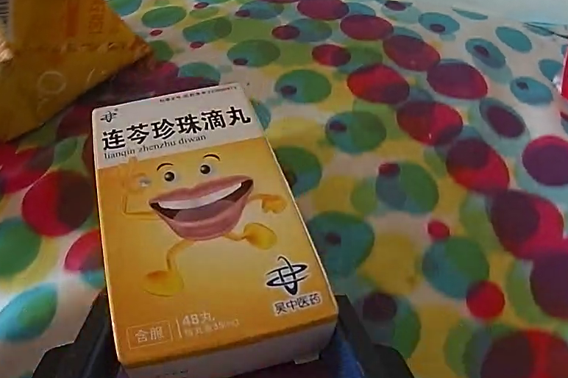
Cutting the print down the middle and keeping only the right piece, would you still have most of the yellow packet at (10, 46)?
=> no
Hit the yellow packet at (10, 46) sideways toward the farthest side edge of the frame. Which way is that, left or right?
=> right
Suppose a robot must pull the spotty cloth at (493, 239), not push it, so it lines up with the image centre. Which side of the spotty cloth at (493, 239) should the gripper hold, left or right?
=> left
